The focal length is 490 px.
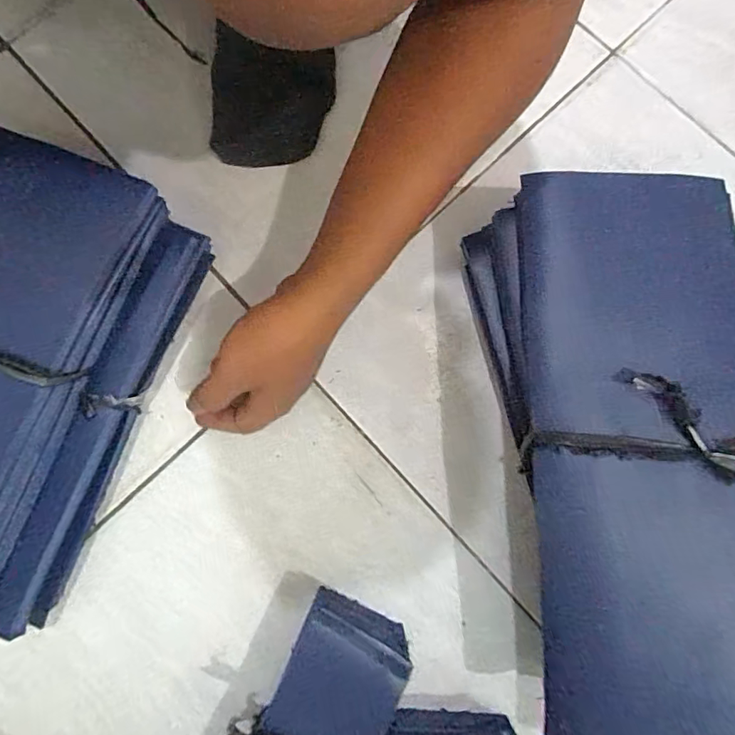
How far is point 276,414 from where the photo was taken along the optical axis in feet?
1.12

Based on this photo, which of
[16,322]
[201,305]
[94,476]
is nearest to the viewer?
[16,322]

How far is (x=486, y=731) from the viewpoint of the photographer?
0.35 metres

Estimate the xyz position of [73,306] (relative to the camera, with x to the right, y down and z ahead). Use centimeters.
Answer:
(-19.2, -4.2, 32.4)

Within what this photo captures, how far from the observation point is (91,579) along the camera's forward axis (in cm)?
39.3

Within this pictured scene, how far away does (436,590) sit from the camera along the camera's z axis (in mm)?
386

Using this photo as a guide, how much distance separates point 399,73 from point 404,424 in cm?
25.2

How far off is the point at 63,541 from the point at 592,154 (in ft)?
1.69

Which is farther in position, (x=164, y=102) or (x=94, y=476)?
(x=164, y=102)

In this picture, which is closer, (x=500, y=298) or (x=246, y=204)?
(x=500, y=298)

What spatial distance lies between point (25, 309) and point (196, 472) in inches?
6.56

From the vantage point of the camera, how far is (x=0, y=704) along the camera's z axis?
1.259 feet

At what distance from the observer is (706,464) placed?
11.25 inches

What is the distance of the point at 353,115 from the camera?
414 millimetres

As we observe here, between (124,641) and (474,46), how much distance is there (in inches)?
17.97

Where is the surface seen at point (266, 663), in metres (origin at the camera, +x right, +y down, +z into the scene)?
(-0.074, 0.213, 0.384)

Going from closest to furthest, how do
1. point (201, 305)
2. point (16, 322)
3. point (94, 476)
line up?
point (16, 322)
point (94, 476)
point (201, 305)

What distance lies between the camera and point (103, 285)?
12.91 inches

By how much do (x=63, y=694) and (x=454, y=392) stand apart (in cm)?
36.0

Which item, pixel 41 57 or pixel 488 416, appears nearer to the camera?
pixel 488 416

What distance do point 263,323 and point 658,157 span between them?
0.36 metres

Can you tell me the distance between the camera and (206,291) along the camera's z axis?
0.41 meters

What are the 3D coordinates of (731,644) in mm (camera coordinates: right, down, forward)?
(201, 151, 282)
